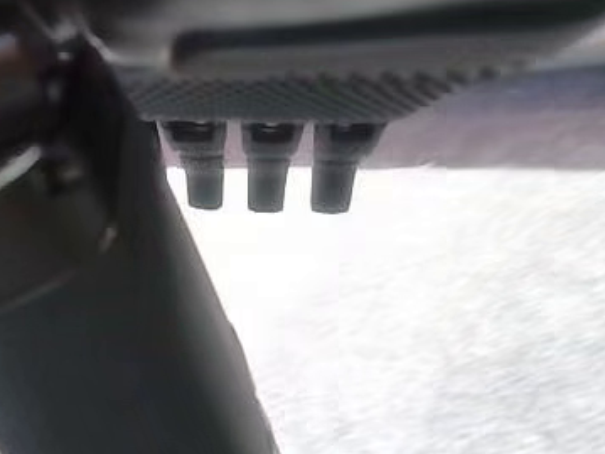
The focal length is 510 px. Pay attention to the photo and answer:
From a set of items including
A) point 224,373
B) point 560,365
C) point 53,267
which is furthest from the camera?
point 560,365

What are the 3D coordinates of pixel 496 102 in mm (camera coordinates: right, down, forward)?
(273, -177, 780)

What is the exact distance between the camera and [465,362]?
500 millimetres

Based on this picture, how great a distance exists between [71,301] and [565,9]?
0.062 metres

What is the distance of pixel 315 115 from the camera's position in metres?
0.084

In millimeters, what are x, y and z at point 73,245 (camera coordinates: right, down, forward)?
(-26, 2, 55)

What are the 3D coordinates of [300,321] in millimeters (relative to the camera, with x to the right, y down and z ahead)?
(-2, 115, 615)

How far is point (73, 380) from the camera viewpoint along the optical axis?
6.1 centimetres

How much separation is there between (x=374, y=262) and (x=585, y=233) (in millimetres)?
213

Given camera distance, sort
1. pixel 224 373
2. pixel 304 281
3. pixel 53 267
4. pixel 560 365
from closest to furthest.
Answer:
pixel 53 267 < pixel 224 373 < pixel 560 365 < pixel 304 281

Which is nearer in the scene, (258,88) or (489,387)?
(258,88)

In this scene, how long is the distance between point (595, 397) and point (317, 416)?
0.236 meters

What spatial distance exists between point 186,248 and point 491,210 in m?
0.607

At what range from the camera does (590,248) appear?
0.542m

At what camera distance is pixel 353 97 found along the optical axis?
7.5 cm

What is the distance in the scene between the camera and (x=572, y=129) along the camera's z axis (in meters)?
0.675

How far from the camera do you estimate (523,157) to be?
67.1cm

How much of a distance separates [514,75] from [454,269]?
0.380m

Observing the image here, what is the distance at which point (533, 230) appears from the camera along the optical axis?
1.916 feet

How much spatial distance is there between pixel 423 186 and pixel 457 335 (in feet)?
0.796

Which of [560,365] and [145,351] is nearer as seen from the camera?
[145,351]

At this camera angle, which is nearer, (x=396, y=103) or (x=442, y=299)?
(x=396, y=103)

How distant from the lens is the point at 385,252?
644 mm
